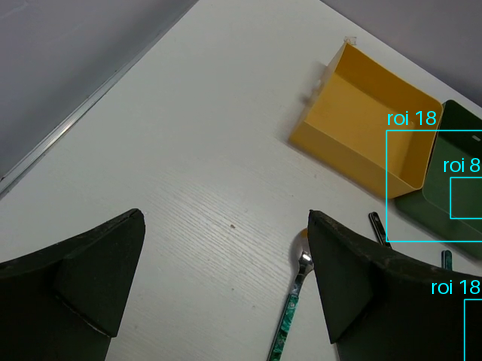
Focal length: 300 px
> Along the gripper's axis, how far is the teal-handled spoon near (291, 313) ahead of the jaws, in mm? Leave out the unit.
26
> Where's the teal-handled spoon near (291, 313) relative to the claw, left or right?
right
